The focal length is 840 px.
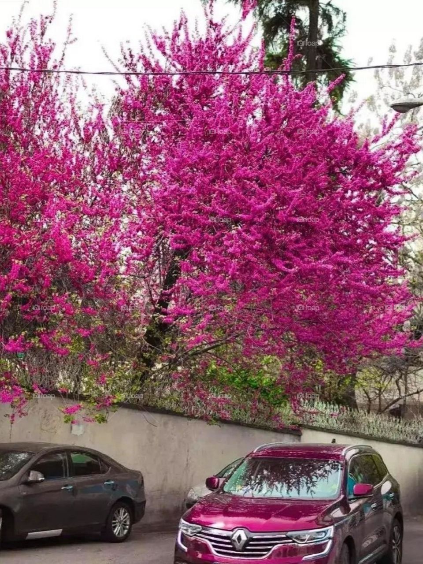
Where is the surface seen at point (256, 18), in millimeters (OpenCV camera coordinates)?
(1215, -7096, 22609)

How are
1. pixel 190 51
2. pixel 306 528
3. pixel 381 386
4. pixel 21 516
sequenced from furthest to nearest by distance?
pixel 381 386
pixel 190 51
pixel 21 516
pixel 306 528

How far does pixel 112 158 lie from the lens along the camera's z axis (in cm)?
1563

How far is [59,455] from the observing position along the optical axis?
469 inches

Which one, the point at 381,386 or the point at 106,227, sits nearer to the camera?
the point at 106,227

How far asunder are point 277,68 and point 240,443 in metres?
10.1

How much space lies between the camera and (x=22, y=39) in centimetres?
1563

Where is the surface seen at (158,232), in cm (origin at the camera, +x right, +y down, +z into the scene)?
(-92, -86, 1465)

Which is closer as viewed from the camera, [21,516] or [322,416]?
[21,516]

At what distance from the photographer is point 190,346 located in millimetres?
14172

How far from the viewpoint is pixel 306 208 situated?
13.5 metres

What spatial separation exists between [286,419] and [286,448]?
8.84 meters

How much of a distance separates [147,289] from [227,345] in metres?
1.90

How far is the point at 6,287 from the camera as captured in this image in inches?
499

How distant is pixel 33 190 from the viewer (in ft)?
44.3

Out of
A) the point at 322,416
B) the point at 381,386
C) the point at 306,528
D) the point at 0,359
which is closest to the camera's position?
the point at 306,528

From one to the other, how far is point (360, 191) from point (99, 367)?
210 inches

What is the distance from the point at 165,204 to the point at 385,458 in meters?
10.3

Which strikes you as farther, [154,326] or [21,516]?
[154,326]

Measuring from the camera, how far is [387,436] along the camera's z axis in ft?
70.0

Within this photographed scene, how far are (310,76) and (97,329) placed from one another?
11.0 meters

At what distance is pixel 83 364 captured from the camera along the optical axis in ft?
47.4

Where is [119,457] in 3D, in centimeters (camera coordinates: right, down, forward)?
(-163, 310, 1488)
